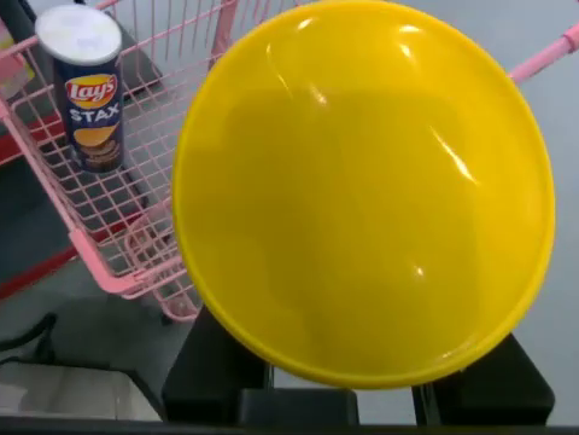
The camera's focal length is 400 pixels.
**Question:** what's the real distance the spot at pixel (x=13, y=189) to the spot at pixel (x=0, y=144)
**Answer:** 40.6 centimeters

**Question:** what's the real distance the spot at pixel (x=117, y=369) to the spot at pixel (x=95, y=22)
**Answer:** 89.0 centimeters

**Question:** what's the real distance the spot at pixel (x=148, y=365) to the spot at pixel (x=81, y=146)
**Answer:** 73.1 centimeters

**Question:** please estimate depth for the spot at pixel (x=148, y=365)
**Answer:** 103.7 centimeters

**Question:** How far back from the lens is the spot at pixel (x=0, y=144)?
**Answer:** 64.6 centimeters

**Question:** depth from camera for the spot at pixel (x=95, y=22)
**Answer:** 39.1 centimeters

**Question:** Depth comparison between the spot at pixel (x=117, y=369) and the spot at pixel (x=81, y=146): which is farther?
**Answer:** The spot at pixel (x=117, y=369)

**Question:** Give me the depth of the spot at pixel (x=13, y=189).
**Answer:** 98.8 centimeters

